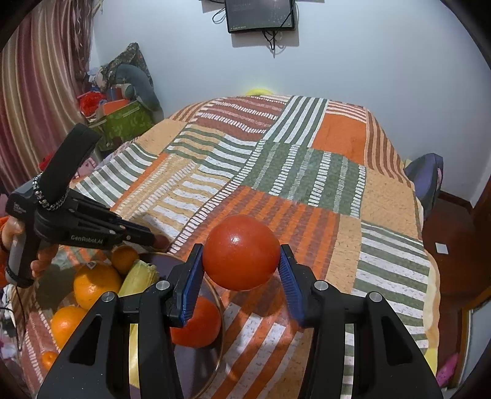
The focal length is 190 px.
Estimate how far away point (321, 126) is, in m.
0.383
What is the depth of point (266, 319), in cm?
15.8
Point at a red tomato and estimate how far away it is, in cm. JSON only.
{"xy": [241, 256], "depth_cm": 9.7}
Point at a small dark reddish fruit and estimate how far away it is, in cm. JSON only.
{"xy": [160, 241], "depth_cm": 23.9}
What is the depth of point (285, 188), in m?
0.303
